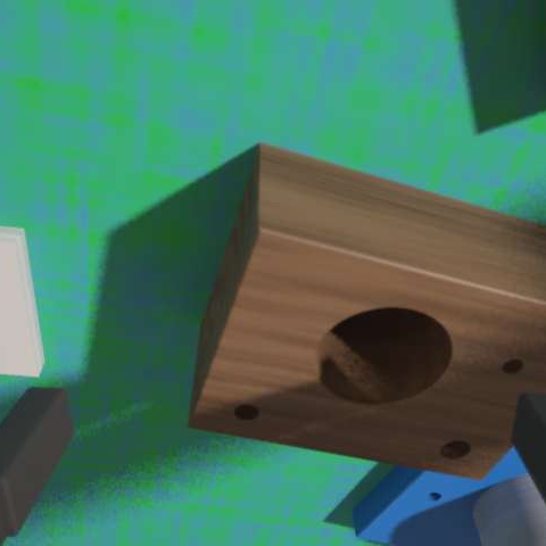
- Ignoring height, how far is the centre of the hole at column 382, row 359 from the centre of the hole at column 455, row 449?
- About 4 cm.
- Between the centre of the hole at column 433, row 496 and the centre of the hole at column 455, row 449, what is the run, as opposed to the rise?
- About 7 cm.
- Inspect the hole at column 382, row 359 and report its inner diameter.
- About 3 cm.
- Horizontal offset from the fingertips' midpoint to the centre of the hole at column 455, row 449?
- About 6 cm.
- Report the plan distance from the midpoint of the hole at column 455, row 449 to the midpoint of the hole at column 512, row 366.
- About 3 cm.
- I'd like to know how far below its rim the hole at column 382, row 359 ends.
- About 3 cm.
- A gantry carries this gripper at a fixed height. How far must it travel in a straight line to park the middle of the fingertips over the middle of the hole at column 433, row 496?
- About 13 cm.
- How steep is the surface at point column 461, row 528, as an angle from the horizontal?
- About 0°.
